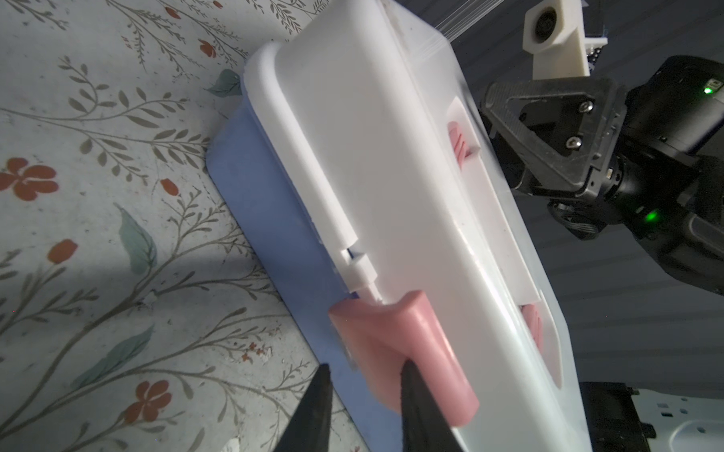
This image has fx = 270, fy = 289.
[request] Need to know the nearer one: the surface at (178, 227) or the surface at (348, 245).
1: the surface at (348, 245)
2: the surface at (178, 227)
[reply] 1
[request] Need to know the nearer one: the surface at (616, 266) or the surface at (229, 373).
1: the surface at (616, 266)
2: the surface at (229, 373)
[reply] 2
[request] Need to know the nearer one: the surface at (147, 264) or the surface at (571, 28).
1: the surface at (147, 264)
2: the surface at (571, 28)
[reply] 1
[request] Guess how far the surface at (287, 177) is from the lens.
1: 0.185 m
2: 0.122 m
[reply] 2
